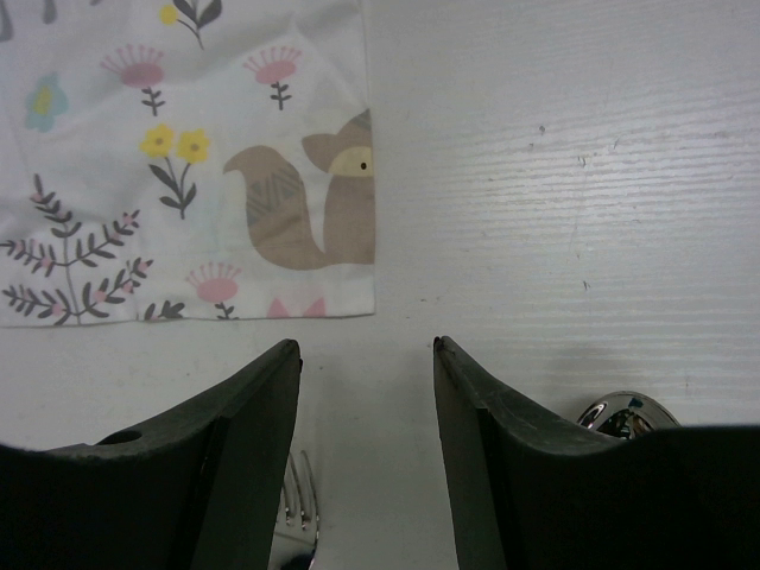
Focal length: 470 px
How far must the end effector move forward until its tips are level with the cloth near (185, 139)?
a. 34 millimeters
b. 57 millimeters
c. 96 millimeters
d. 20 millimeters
c.
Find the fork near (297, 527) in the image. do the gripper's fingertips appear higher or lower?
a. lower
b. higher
b.
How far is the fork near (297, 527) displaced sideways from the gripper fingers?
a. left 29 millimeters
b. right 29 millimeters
a.
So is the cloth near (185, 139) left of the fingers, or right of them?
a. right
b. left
b.
